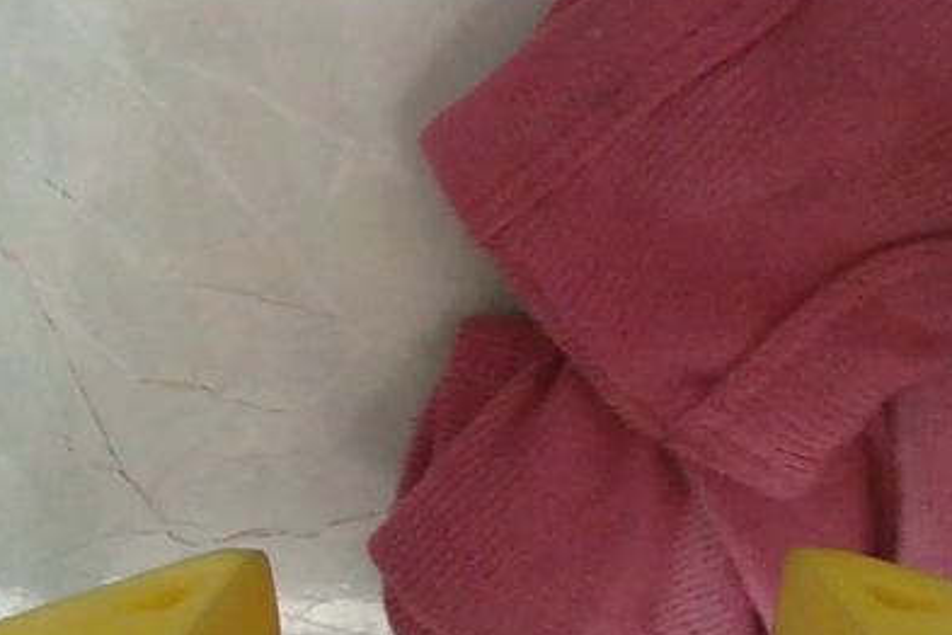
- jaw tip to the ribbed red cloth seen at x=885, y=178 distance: 6.7 cm
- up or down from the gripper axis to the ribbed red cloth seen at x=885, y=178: up
